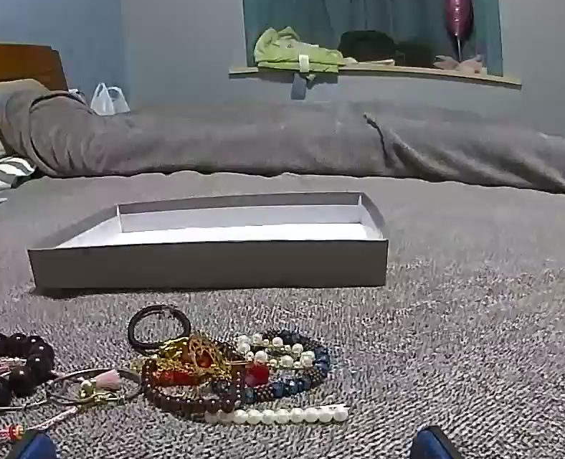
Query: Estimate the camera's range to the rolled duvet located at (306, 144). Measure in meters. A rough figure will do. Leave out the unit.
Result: 0.9
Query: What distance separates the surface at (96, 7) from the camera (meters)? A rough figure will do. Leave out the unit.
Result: 2.1
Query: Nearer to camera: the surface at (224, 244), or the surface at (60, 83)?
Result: surface at (224, 244)
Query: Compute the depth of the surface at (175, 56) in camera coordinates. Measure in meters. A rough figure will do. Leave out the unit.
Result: 2.5
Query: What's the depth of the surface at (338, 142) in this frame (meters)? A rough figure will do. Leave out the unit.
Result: 0.9
